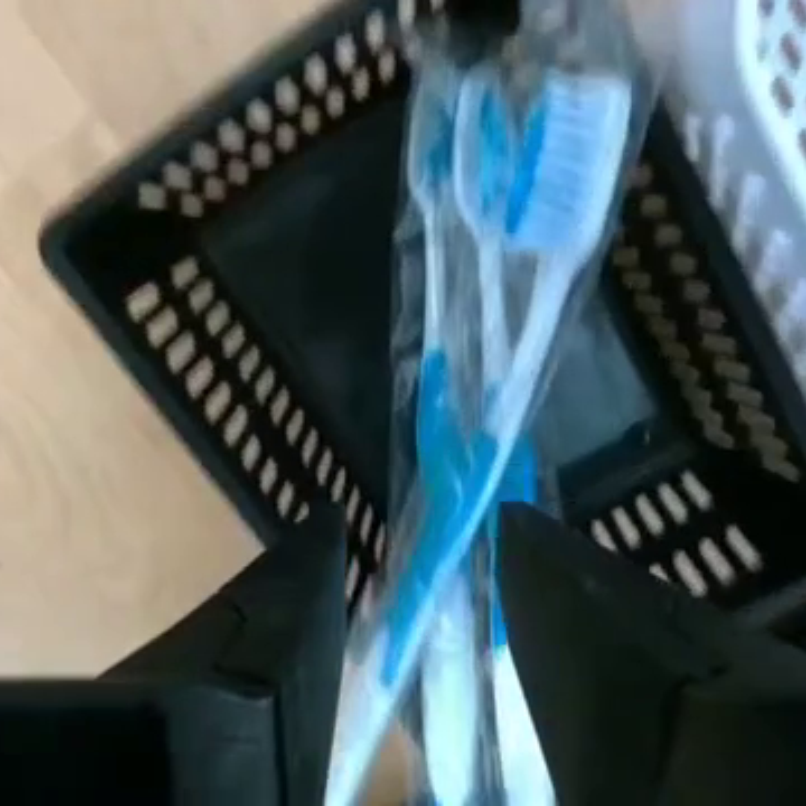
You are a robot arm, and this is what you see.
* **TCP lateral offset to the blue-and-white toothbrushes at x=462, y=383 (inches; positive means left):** -0.6
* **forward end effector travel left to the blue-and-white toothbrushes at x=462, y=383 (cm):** 5.5
